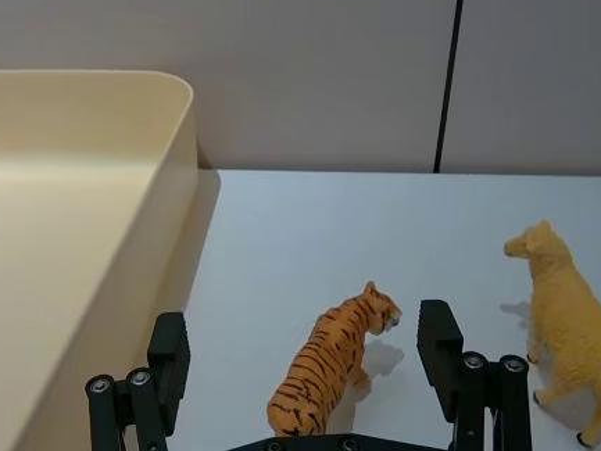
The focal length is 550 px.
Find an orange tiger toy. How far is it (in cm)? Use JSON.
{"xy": [326, 362], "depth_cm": 22.9}
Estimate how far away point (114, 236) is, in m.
0.380
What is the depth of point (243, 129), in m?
0.423
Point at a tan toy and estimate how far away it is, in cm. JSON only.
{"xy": [571, 324], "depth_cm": 23.9}
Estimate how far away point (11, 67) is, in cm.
41.0
